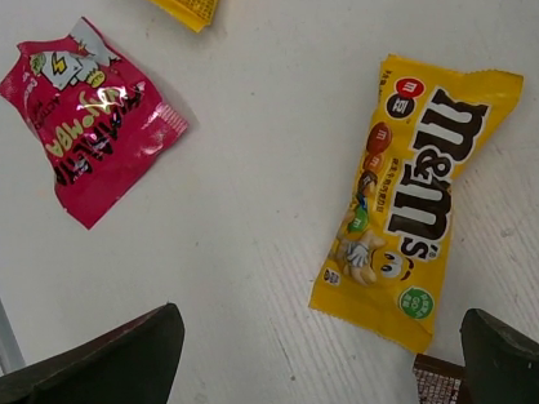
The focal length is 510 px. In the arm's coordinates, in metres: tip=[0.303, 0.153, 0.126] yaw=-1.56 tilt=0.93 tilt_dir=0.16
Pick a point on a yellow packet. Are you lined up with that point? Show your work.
Yellow packet: at (381, 279)
Where the gripper would land if it went straight down: (366, 305)
Gap right in the image: about 0.008 m
Gap up in the image: about 0.013 m
Image right, in the arm's axes = (cos(yaw), sin(yaw)) = (cos(-1.56), sin(-1.56)) = (0.011, -1.000)
Image up, in the arm's axes = (-sin(yaw), cos(yaw)) = (1.000, 0.011)
Move = gap right * image right + gap up * image up = 0.008 * (0.011, -1.000) + 0.013 * (1.000, 0.011) = (0.013, -0.008) m
New position = tip + move = (0.303, 0.153) + (0.013, -0.008) = (0.316, 0.145) m
Distance to move = sqrt(0.013^2 + (-0.008)^2) = 0.015 m
Lined up (within 0.02 m)? 0.015 < 0.02, so yes
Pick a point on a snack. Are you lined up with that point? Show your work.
Snack: at (102, 121)
Where the gripper would land if it went straight down: (366, 305)
Gap right in the image: about -0.146 m
Gap up in the image: about 0.097 m
Image right, in the arm's axes = (cos(yaw), sin(yaw)) = (cos(-1.56), sin(-1.56)) = (0.011, -1.000)
Image up, in the arm's axes = (-sin(yaw), cos(yaw)) = (1.000, 0.011)
Move = gap right * image right + gap up * image up = -0.146 * (0.011, -1.000) + 0.097 * (1.000, 0.011) = (0.095, 0.147) m
New position = tip + move = (0.303, 0.153) + (0.095, 0.147) = (0.398, 0.300) m
Distance to move = sqrt(0.095^2 + 0.147^2) = 0.175 m
Lined up (within 0.02 m)? 0.175 >= 0.02, so no
